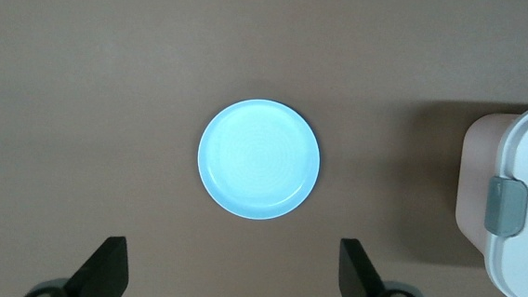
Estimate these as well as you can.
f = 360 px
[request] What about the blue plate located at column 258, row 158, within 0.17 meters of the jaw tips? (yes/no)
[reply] no
